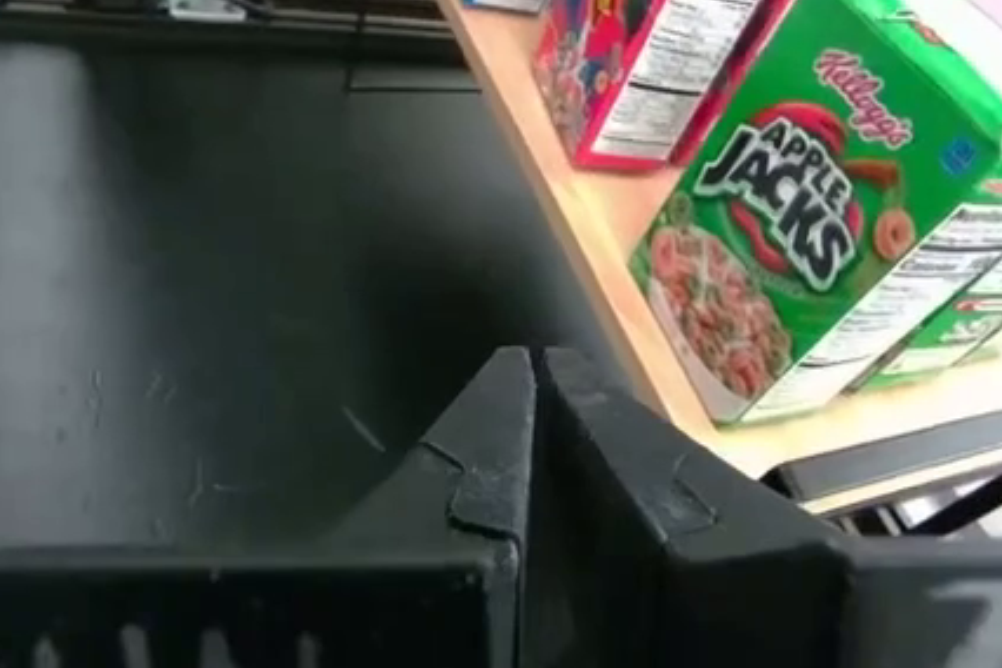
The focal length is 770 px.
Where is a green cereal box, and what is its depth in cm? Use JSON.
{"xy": [840, 212], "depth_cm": 19.7}
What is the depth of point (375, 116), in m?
0.541
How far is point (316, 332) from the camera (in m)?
0.404
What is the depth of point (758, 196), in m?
0.222
